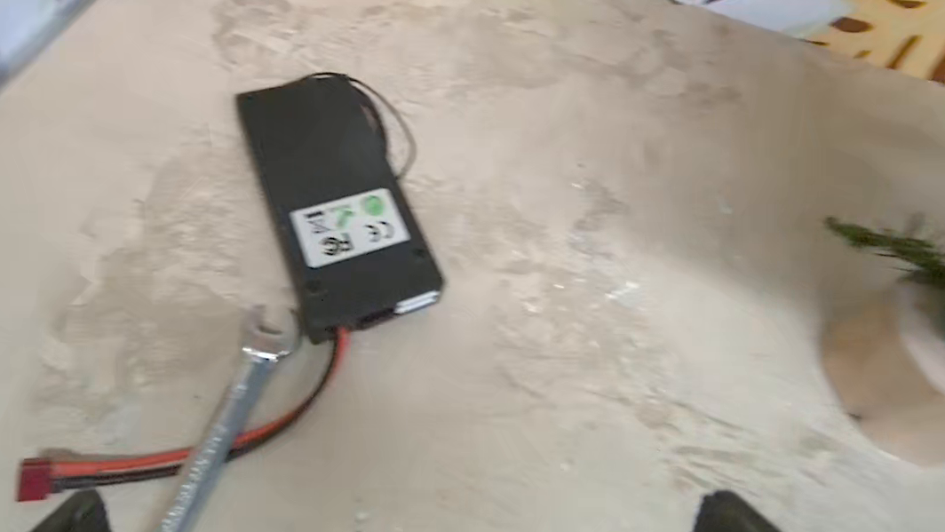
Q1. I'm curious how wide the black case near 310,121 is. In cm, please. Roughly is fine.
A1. I'd say 7 cm.

